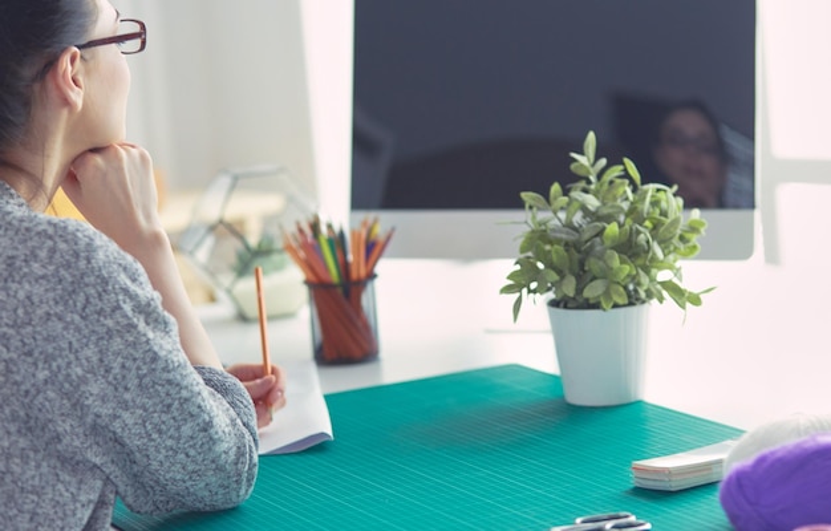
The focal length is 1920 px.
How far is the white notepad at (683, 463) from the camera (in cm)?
172.7
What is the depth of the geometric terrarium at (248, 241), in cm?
268.3
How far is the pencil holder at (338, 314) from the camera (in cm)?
235.4
